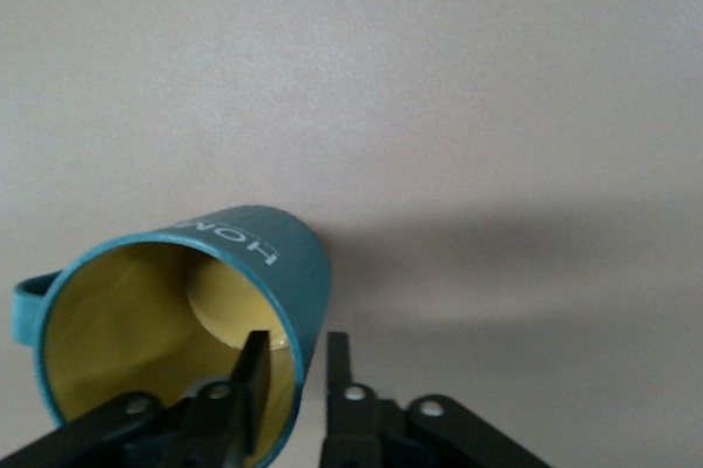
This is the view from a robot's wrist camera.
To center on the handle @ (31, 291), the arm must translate left.
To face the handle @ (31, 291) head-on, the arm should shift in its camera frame up.
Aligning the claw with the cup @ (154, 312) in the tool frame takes 64 mm to the left and 6 mm up.
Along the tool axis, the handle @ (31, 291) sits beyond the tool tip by 12 mm.
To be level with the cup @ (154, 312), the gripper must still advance 31 mm.
